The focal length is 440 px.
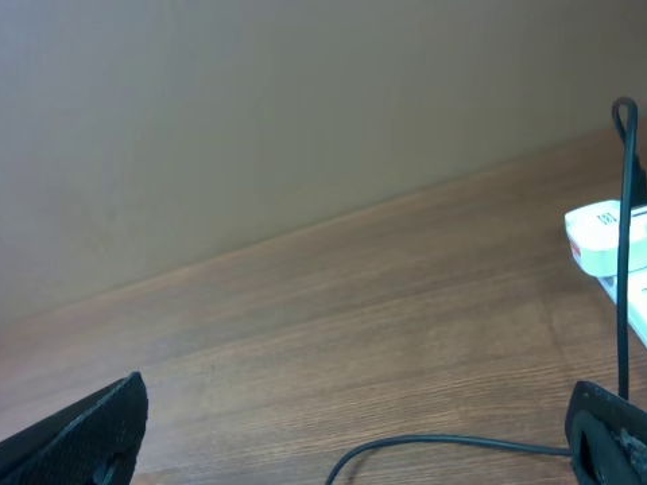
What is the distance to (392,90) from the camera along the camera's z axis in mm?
547

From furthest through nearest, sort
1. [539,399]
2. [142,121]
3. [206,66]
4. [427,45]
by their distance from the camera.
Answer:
[142,121] → [206,66] → [427,45] → [539,399]

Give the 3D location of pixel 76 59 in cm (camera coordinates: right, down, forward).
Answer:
(-31.1, -23.1, 57.3)

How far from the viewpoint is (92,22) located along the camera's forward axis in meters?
0.549

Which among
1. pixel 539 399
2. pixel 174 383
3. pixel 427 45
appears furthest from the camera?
pixel 427 45

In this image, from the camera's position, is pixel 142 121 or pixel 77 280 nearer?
pixel 142 121

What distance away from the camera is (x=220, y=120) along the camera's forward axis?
1.939 ft

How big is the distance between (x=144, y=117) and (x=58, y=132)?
0.128 meters

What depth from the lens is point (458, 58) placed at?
1.703ft

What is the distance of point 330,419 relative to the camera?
1.058 ft

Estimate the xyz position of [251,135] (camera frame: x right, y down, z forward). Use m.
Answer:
(-0.096, -0.144, 0.597)

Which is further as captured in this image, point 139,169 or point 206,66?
point 139,169

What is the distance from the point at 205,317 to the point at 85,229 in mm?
297

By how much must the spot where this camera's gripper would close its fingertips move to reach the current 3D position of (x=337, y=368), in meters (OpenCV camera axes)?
(0.005, 0.071, 0.272)

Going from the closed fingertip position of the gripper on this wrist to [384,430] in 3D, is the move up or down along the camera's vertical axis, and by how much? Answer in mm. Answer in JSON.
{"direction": "down", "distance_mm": 93}

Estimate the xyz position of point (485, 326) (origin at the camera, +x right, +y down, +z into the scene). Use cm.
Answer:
(12.9, 6.7, 33.6)

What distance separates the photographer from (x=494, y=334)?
0.326 m

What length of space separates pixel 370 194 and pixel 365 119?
0.107 meters

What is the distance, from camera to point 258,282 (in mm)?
560

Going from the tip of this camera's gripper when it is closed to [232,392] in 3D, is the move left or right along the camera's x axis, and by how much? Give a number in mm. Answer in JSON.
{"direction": "left", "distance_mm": 87}

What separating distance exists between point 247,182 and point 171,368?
0.902 ft

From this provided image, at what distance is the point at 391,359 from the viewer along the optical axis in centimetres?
34.9

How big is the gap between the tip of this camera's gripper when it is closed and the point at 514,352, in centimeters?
25.0

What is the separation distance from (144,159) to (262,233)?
7.57 inches

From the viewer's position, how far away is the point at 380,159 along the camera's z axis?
593mm

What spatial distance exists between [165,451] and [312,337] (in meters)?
0.153

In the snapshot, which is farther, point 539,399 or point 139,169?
point 139,169
